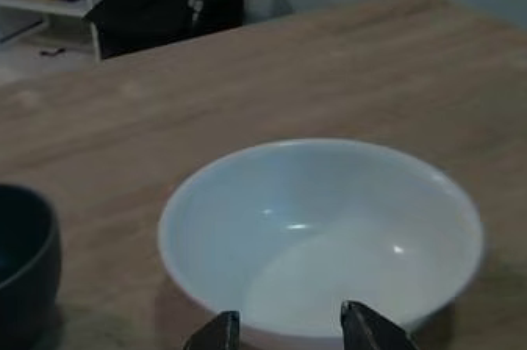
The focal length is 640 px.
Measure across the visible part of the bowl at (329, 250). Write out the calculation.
True size ≈ 15.1 cm
Endpoints: (160, 250), (482, 250)
Apparent size = 482 - 160 = 322 px
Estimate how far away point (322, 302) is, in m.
0.332
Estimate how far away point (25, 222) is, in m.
0.325
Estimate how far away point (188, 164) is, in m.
0.455
